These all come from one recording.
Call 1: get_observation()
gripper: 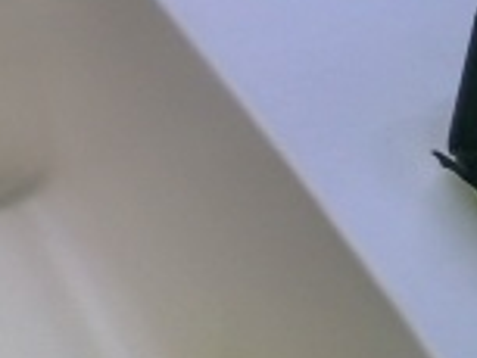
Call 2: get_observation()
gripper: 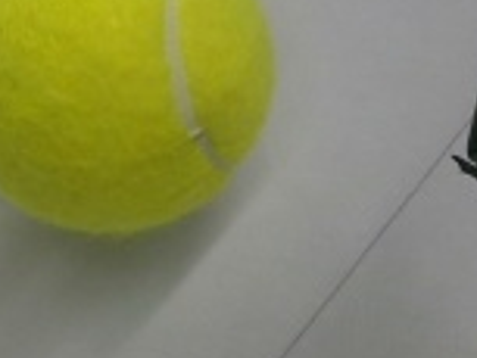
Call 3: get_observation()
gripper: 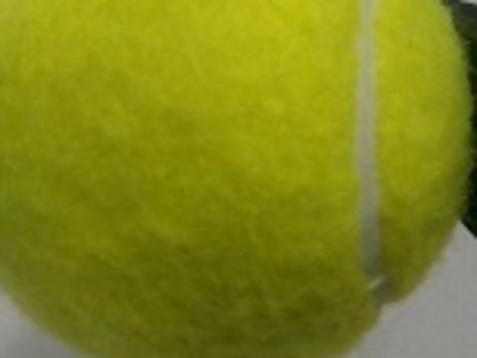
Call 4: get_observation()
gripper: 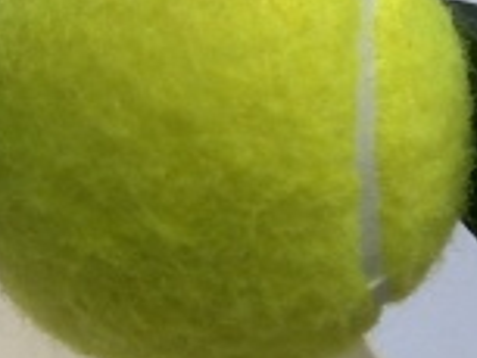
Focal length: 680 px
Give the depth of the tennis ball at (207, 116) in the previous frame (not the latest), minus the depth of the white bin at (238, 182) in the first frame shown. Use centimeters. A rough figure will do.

-10 cm

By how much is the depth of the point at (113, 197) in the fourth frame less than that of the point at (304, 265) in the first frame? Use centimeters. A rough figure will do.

8 cm

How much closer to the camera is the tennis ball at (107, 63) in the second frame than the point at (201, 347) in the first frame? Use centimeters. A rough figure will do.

12 cm

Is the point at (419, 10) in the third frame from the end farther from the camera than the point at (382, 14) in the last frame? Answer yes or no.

yes

